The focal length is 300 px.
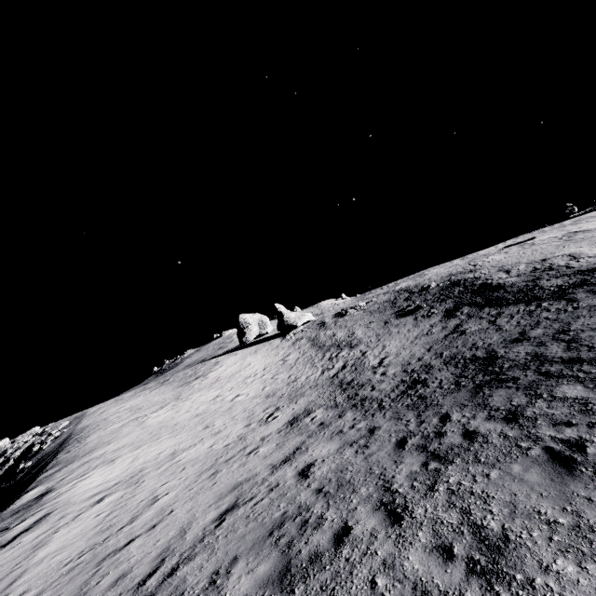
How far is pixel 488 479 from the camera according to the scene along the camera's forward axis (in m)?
5.53

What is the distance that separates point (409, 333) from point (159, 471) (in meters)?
23.2

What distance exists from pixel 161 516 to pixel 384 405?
957 cm

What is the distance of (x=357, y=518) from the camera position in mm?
5926

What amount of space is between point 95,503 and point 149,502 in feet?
13.0

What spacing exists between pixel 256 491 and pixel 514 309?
20.5 metres

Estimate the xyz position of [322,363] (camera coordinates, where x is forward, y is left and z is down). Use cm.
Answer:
(3238, -268, 713)

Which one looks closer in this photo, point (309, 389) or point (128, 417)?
point (309, 389)

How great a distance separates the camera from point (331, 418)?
15.0m

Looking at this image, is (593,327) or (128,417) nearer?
(593,327)

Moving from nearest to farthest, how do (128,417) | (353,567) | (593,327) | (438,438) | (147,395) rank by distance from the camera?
(353,567) < (438,438) < (593,327) < (128,417) < (147,395)

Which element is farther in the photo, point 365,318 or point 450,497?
point 365,318

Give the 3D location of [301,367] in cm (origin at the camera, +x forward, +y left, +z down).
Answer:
(3400, -37, 792)

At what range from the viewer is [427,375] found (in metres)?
15.6

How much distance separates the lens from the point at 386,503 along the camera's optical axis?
19.8ft

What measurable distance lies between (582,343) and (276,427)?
14.5 meters

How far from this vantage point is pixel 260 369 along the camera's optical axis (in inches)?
1526

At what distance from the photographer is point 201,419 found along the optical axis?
1007 inches

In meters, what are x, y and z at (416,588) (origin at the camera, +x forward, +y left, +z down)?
(3.90, -1.55, 3.79)

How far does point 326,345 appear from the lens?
38562mm

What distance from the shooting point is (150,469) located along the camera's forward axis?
16391mm

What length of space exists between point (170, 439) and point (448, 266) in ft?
170

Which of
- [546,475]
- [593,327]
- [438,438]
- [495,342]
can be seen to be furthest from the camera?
[495,342]
